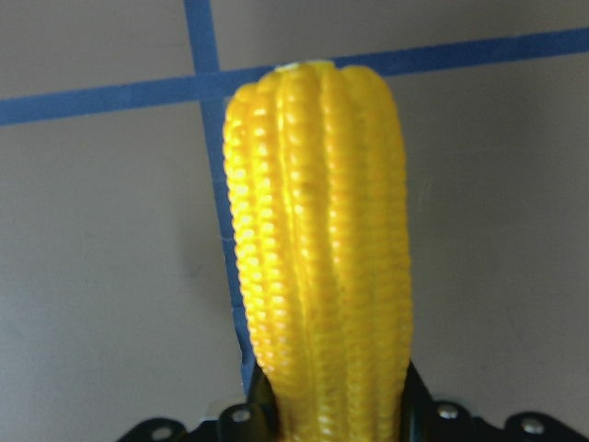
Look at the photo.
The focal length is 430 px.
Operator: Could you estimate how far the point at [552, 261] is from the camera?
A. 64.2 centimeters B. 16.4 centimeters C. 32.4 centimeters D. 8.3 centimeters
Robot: B.
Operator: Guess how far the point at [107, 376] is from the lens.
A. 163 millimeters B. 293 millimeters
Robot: A.
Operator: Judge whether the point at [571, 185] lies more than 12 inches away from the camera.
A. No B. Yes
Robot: A.
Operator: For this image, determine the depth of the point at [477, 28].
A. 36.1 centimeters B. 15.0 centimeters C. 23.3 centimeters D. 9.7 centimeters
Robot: B.
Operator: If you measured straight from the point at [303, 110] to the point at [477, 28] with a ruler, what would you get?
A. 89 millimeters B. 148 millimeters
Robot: A.
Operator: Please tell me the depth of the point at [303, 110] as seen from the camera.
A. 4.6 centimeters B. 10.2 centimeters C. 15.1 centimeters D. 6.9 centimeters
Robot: B.
